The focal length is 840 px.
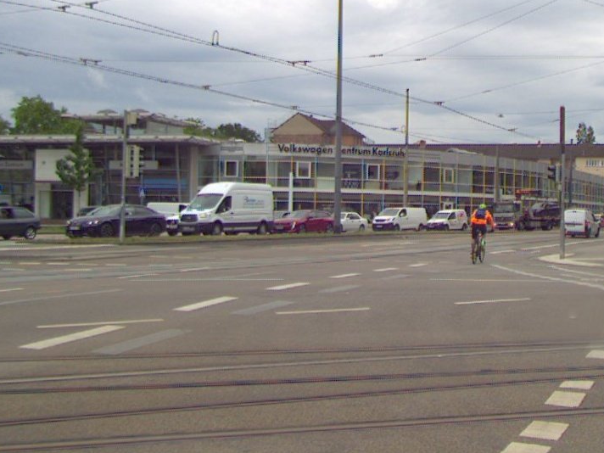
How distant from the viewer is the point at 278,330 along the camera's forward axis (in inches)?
374

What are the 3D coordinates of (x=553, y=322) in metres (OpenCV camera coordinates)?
(3.17, 1.16, 10.27)

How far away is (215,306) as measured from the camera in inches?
452

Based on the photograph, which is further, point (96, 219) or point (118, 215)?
point (96, 219)

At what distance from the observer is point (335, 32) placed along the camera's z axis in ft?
149

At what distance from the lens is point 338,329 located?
961cm

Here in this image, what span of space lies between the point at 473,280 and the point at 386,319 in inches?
202

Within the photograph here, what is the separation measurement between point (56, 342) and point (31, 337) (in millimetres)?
290

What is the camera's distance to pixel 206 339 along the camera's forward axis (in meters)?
8.85

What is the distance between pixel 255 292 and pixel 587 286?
5.78 metres

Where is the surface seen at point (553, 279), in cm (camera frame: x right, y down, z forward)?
(480, 97, 1555)

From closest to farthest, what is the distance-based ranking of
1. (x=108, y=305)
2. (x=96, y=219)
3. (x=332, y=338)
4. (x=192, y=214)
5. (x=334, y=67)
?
(x=332, y=338), (x=108, y=305), (x=96, y=219), (x=192, y=214), (x=334, y=67)

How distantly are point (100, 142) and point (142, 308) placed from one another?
69.1m

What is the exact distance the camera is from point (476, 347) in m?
8.71

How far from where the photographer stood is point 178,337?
29.6 ft

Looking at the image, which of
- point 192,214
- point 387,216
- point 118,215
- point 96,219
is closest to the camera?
point 118,215

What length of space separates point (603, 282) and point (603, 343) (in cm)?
668

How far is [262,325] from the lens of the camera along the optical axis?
9758 mm

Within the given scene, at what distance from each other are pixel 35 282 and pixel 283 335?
681cm

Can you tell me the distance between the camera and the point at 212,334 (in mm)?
9234

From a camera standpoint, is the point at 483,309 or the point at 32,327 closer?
the point at 32,327

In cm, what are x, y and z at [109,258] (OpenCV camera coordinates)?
(-477, 75, 2154)
